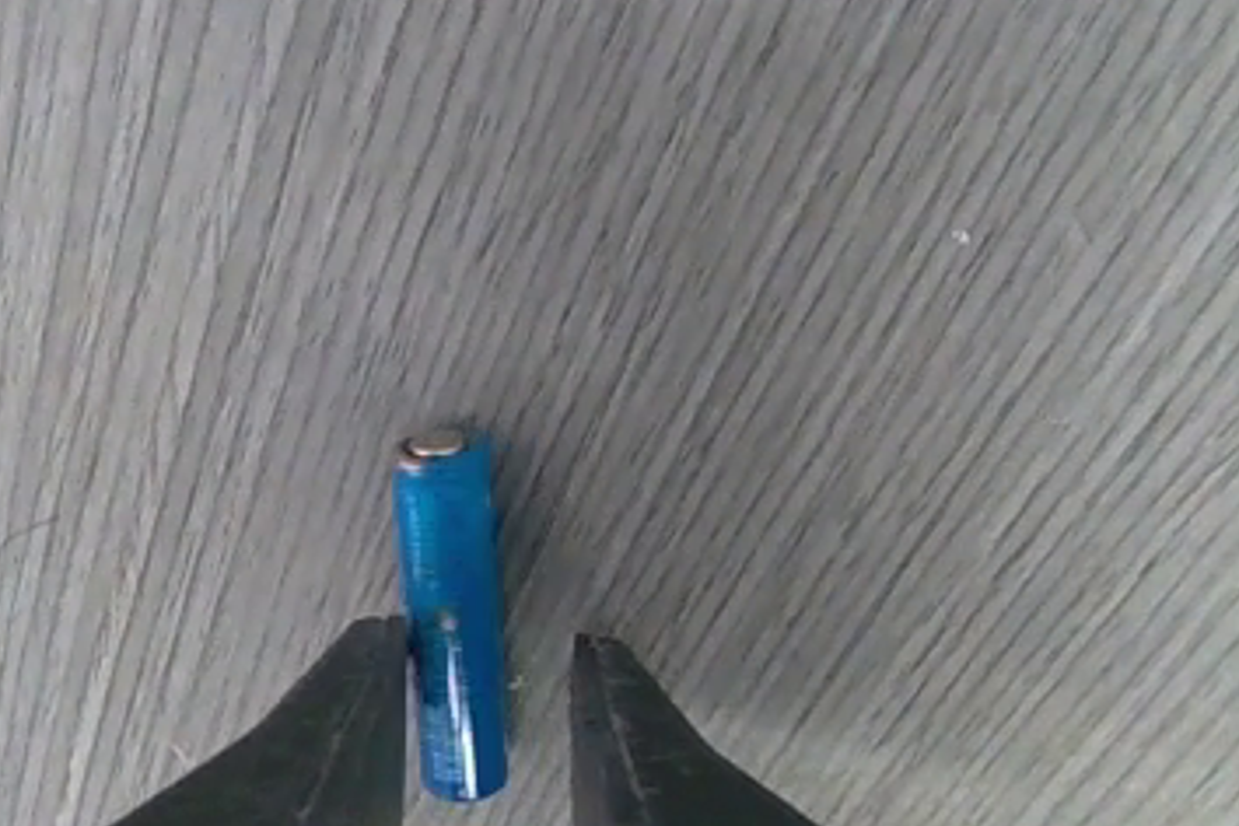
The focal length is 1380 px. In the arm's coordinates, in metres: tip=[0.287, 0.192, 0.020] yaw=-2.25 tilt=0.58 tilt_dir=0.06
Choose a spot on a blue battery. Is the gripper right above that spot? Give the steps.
Blue battery: at (446, 516)
Going straight down, the gripper lands at: (483, 671)
Offset right in the image ≈ -0.002 m
Offset up in the image ≈ 0.019 m
Image right, in the arm's axes = (cos(yaw), sin(yaw)) = (cos(-2.25), sin(-2.25)) = (-0.628, -0.778)
Image up, in the arm's axes = (-sin(yaw), cos(yaw)) = (0.778, -0.628)
Move = offset right · image right + offset up · image up = -0.002 · (-0.628, -0.778) + 0.019 · (0.778, -0.628) = (0.016, -0.010) m
Target = tip + move = (0.287, 0.192) + (0.016, -0.010) = (0.303, 0.182) m
Distance to move = √(0.016² + (-0.010)²) = 0.019 m
Lined up (within 0.02 m)? 0.019 < 0.02, so yes
